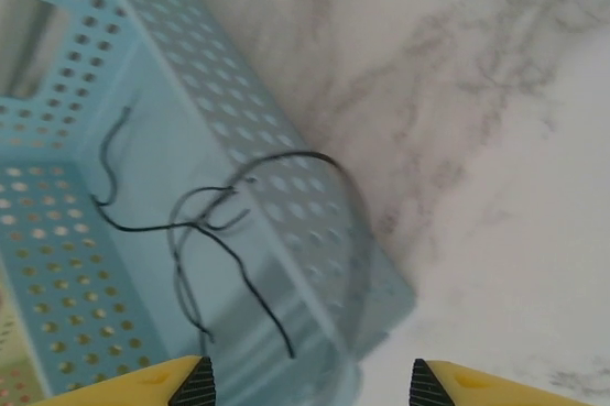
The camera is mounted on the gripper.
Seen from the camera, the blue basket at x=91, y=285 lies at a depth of 318 millimetres.
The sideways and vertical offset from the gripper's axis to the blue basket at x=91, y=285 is 163 millimetres left and 115 millimetres down.
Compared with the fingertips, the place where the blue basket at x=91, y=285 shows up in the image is higher.
